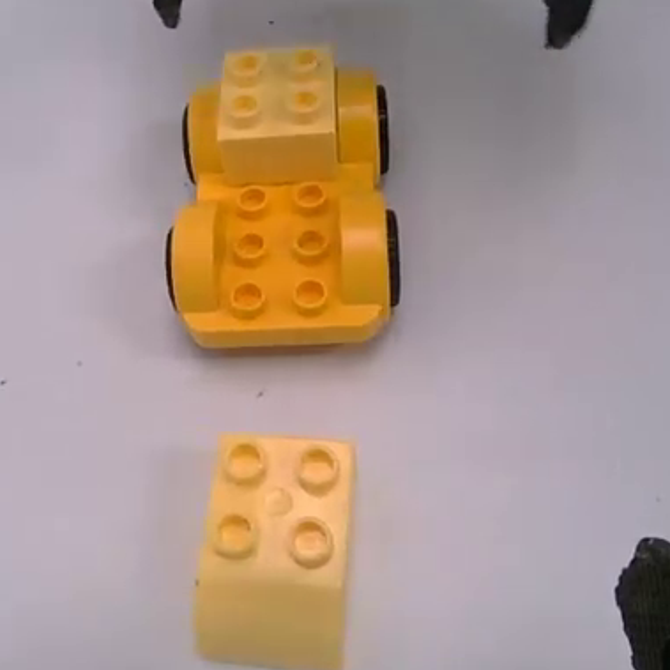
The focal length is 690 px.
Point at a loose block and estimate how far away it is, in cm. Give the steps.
Position in the image: (274, 593)
Edges: (266, 666), (281, 437)
Size in pixels = √((281 - 266)² + (666 - 437)²) = 229 px
Real size ≈ 5.0 cm
Depth = focal length × real size / size in pixels = 690 × 5.0 / 229 = 15.1 cm
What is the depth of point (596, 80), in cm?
23.2
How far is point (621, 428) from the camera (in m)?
0.173
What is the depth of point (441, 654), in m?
0.152
